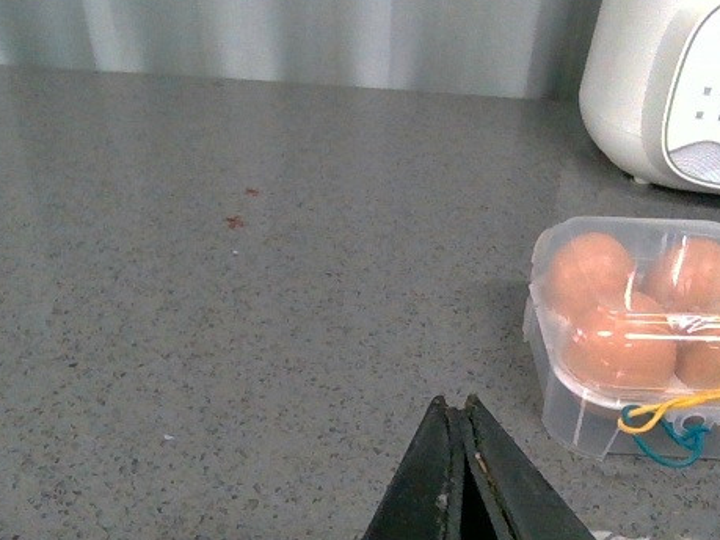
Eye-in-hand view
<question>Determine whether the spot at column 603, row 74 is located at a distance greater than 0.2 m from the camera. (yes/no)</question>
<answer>Yes.</answer>
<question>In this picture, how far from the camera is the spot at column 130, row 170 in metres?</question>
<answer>0.485 m.</answer>
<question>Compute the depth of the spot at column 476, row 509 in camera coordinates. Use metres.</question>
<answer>0.076 m.</answer>
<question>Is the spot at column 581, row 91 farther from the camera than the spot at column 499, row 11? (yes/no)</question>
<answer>No.</answer>
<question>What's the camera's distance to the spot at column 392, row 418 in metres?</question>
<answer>0.259 m.</answer>
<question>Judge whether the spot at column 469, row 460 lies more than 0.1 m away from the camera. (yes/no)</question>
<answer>No.</answer>
